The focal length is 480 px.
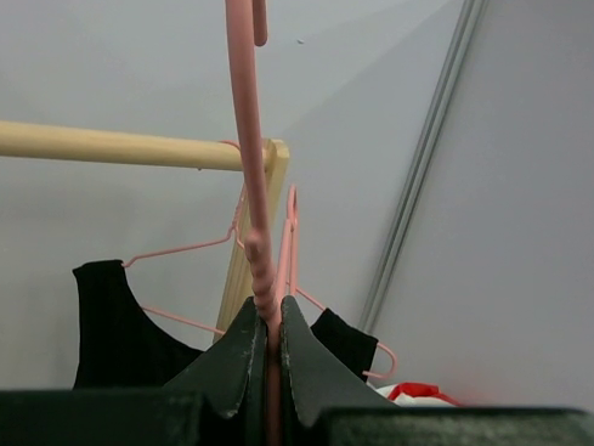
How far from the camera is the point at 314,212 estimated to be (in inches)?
37.25

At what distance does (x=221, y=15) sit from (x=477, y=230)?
0.634 metres

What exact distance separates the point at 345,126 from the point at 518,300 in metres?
0.461

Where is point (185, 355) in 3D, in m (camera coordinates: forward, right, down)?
(0.539, -0.131, 0.154)

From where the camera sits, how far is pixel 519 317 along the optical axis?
35.75 inches

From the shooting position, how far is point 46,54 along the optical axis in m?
0.575

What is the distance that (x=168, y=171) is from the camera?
730 millimetres

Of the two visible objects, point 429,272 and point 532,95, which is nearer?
point 532,95

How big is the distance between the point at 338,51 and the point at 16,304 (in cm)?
65.6

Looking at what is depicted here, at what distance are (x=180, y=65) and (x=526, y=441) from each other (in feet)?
2.341

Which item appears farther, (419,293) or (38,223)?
(419,293)

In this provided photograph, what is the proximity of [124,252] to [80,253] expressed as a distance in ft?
0.220

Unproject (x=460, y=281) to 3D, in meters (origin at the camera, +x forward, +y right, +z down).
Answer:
(1.003, 0.340, 0.122)

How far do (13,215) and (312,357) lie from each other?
0.655m

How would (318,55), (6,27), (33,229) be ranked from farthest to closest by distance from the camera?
(318,55), (33,229), (6,27)

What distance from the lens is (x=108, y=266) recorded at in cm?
55.7

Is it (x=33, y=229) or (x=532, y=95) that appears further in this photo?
(x=532, y=95)

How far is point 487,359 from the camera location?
954 mm

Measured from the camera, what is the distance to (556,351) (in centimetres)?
85.2

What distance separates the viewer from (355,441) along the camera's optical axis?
3.1 centimetres

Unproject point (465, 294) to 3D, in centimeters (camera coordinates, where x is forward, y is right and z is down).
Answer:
(99.5, 34.8, 14.9)

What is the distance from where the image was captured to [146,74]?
65.6 centimetres

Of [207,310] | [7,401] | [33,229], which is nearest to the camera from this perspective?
[7,401]
